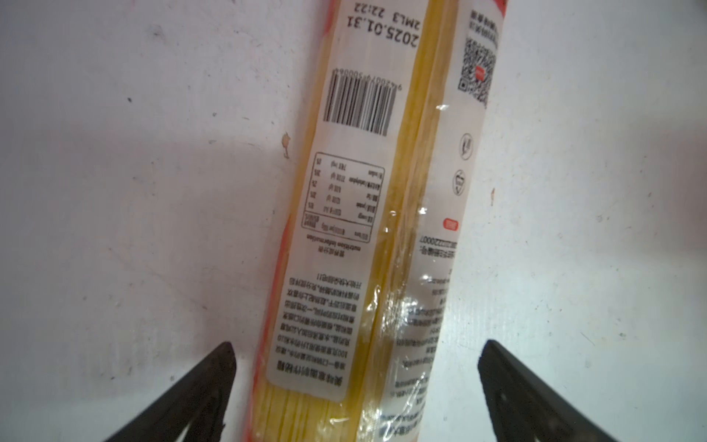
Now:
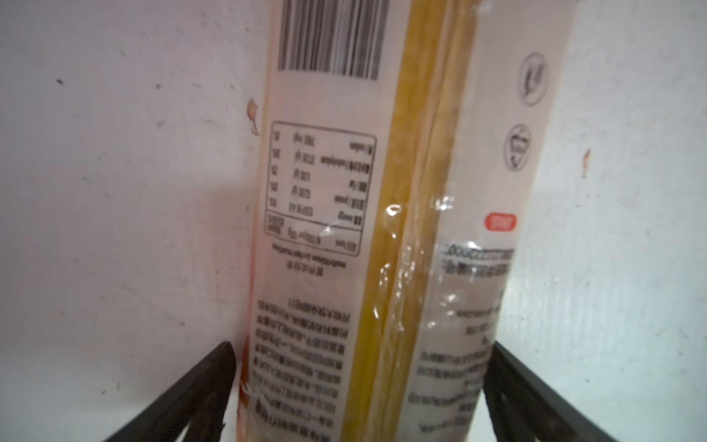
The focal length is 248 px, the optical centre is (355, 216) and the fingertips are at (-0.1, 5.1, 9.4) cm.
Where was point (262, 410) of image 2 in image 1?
[286, 366]
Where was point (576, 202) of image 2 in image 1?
[488, 220]
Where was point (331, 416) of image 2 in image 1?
[343, 360]
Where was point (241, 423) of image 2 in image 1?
[262, 383]
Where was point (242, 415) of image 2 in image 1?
[260, 381]
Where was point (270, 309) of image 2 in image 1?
[299, 284]
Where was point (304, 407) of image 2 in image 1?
[323, 356]
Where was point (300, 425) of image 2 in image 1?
[319, 371]
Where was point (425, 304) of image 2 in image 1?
[409, 274]
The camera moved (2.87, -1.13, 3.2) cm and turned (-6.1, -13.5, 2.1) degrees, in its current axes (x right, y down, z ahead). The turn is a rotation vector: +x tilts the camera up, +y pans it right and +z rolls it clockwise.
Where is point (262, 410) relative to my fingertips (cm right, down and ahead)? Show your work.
Same point in image 1: (286, 366)
Lens distortion: small
Without the rotation = (286, 366) rotated by (6.1, 13.5, -2.1) degrees = (353, 329)
Shift in x = 353 − 262 = 91 px
Pixels from centre = 353 − 355 = -2 px
Depth = (focal length × move right − pixels from centre × move ahead) ÷ shift = (248 × 2.87 − (-2) × 3.2) ÷ 91 = (711.76 − (-6.4)) ÷ 91 = 718.16 ÷ 91 = 7.9 cm
Right of the camera ≈ -3.0 cm
Down from the camera ≈ 5.8 cm
Offset = (right, down, depth) − fingertips = (-3.0, 5.8, 7.9) − (-0.1, 5.1, 9.4) = (-2.9, 0.7, -1.5) cm
Between the fingers? maybe
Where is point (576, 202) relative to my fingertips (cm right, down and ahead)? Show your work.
Same point in image 1: (488, 220)
Lens distortion: small, but non-square pixels can throw off triangulation
Depth ≈ 9.3 cm
Right of the camera = (x − centre x) × depth ÷ focal length = (576 − 355) × 9.3 ÷ 248 = 8.3 cm
Down from the camera = (y − centre y) × depth ÷ focal length = (202 − 216) × 9.3 ÷ 248 = -0.5 cm
Offset = (right, down, depth) − fingertips = (8.3, -0.5, 9.3) − (-0.1, 5.1, 9.4) = (8.4, -5.6, -0.1) cm
Between the fingers? no
